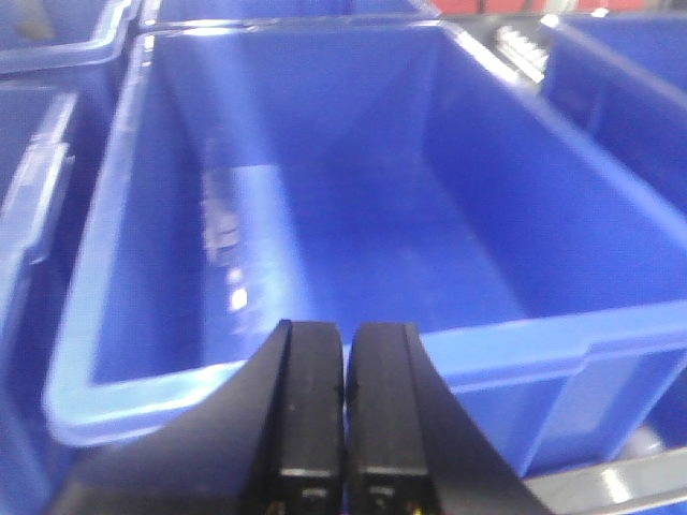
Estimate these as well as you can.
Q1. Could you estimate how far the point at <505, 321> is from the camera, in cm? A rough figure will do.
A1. about 48 cm

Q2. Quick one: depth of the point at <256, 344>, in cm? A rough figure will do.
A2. about 45 cm

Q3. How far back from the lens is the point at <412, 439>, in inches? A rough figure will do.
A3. about 3 in

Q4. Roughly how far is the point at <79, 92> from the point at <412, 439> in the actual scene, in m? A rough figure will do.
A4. about 0.49 m

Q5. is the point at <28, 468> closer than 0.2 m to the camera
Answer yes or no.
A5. no

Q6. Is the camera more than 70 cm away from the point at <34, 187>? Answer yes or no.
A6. no

